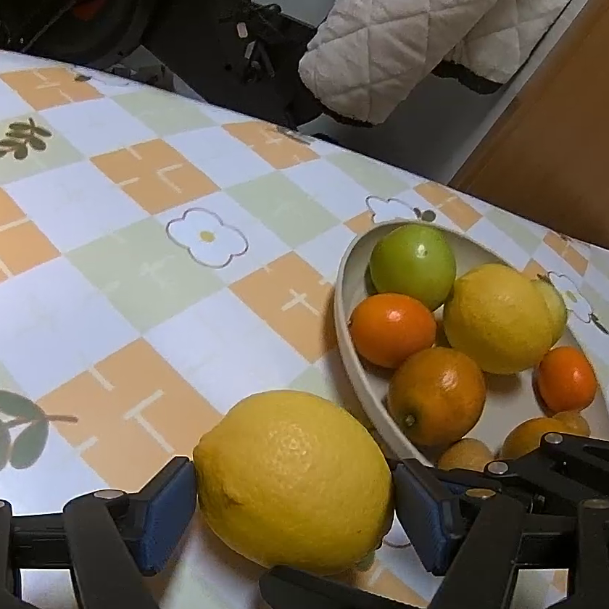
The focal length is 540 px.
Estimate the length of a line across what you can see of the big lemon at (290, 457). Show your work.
Real size ≈ 5.1 cm
Edges: (287, 390), (297, 568)
Apparent size = √((297 − 287)² + (568 − 390)²) = 178 px
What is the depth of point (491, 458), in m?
0.23
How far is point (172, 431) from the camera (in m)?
0.20
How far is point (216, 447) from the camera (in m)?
0.15
